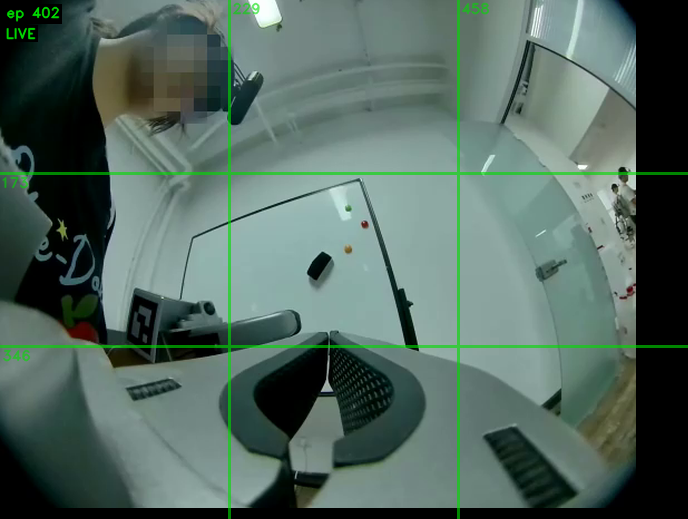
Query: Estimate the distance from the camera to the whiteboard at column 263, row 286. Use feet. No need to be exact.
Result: 2 ft
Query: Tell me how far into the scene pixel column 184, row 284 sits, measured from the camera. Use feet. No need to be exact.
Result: 3 ft
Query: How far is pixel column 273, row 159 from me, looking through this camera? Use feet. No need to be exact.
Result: 5 ft
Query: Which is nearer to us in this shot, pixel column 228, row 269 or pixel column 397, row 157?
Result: pixel column 228, row 269
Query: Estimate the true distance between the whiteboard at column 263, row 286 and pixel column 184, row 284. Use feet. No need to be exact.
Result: 2 ft
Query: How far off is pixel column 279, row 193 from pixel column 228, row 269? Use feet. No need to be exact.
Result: 3 ft
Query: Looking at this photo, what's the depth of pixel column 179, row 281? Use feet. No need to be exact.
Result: 4 ft
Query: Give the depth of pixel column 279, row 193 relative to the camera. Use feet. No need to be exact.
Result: 5 ft
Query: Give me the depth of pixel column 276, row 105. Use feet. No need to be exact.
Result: 5 ft
